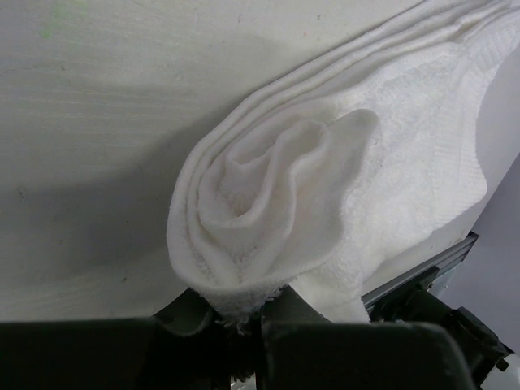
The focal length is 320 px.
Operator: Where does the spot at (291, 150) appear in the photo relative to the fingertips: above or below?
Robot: The spot at (291, 150) appears above the fingertips in the photo.
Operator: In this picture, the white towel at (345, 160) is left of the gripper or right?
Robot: From what I can see, right.
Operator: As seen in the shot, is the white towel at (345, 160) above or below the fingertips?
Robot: The white towel at (345, 160) appears above the fingertips in the shot.
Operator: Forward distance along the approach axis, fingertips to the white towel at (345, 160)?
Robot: Estimated 0.8 in.
